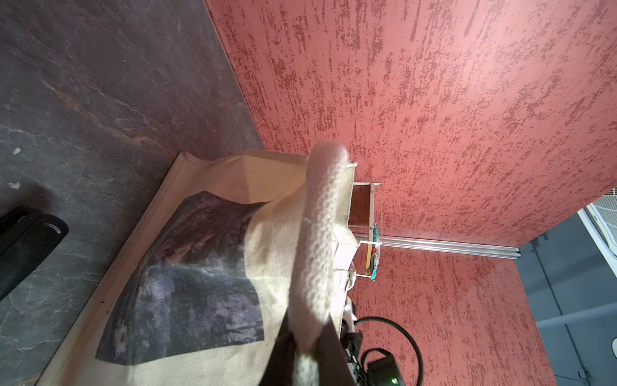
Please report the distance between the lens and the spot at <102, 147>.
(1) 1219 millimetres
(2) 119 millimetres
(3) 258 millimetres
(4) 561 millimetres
(3) 258 millimetres
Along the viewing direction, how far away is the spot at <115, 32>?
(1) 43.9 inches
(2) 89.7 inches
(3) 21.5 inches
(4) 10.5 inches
(4) 10.5 inches
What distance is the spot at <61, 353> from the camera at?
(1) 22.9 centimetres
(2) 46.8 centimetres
(1) 22.9 centimetres
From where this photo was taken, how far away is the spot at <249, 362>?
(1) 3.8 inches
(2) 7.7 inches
(2) 7.7 inches
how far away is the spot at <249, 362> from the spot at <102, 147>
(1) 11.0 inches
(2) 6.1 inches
(1) 11.0 inches
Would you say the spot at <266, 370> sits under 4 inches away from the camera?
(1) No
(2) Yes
(2) Yes
